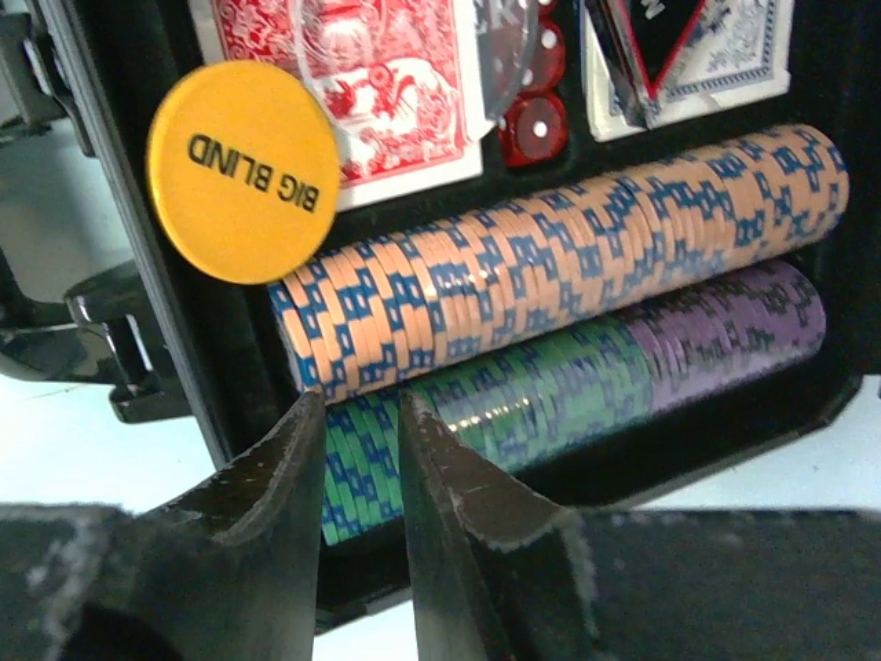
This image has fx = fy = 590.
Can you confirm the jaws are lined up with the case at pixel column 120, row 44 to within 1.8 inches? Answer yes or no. no
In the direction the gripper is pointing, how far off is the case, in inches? 1.2
